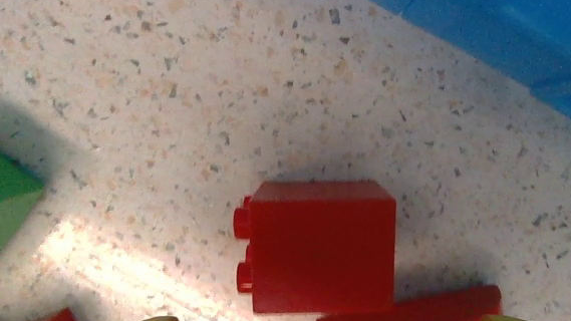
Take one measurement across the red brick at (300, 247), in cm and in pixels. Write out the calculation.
Actual size ≈ 3.9 cm
Opposite edges: (247, 247), (394, 247)
Apparent size = 394 - 247 = 147 px
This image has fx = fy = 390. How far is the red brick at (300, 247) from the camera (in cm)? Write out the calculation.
Depth = focal length × actual size / apparent size = 390 × 3.9 / 147 = 10.3 cm
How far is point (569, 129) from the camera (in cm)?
13.1
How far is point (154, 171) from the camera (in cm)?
12.9
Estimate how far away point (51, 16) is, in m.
0.120
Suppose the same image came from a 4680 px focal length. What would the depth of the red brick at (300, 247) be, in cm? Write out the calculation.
Depth = focal length × actual size / apparent size = 4680 × 3.9 / 147 = 124.2 cm
